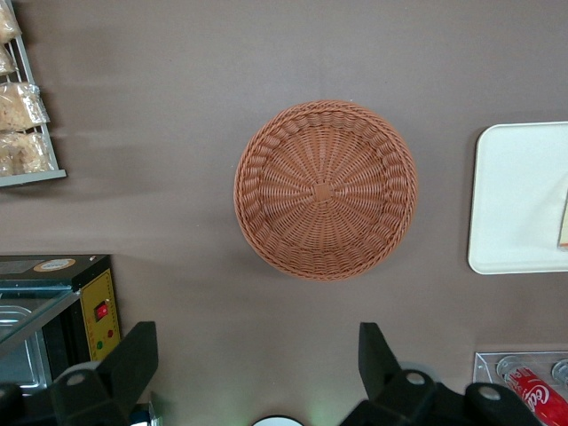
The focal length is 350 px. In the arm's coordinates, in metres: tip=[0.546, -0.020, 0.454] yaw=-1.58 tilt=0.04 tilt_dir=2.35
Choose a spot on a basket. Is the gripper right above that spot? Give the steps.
Basket: at (325, 190)
Where the gripper would land: (285, 197)
Error right in the picture ~ 0.068 m
Error up in the picture ~ 0.012 m
Picture right, in the arm's axes = (cos(yaw), sin(yaw)) = (cos(-1.58), sin(-1.58)) = (-0.009, -1.000)
Picture up, in the arm's axes = (-sin(yaw), cos(yaw)) = (1.000, -0.009)
Move = error right * picture right + error up * picture up = 0.068 * (-0.009, -1.000) + 0.012 * (1.000, -0.009) = (0.011, -0.068) m
New position = tip + move = (0.546, -0.020) + (0.011, -0.068) = (0.557, -0.088) m
Distance to move = sqrt(0.011**2 + (-0.068)**2) = 0.069 m
Lined up (within 0.02 m)? 0.069 >= 0.02, so no
